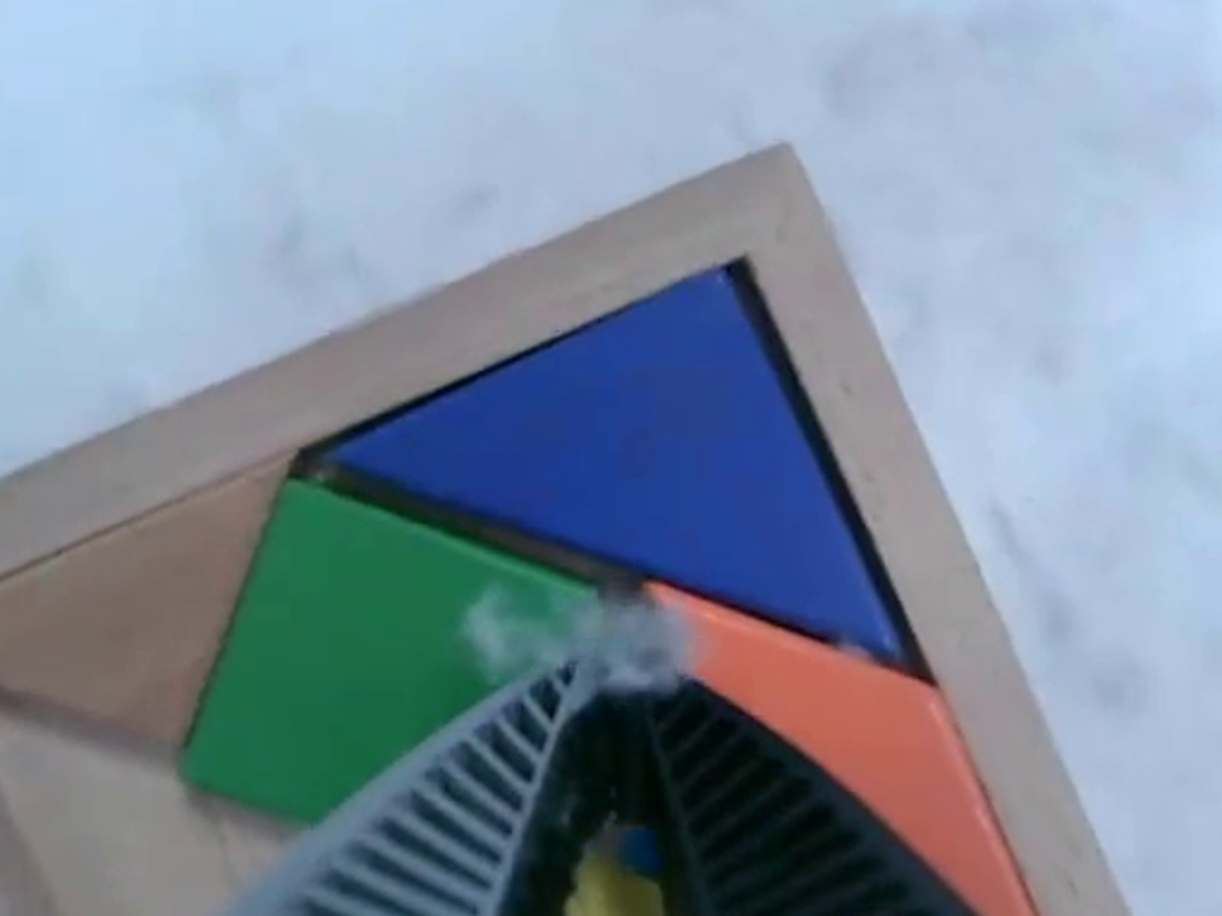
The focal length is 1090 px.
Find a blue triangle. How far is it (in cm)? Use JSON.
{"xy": [644, 443], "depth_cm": 10.7}
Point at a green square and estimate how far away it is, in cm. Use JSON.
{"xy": [347, 658], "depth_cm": 10.7}
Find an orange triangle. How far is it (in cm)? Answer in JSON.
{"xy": [874, 725], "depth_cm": 11.0}
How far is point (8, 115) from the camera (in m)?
0.108
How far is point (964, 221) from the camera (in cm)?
11.1
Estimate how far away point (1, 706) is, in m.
0.110
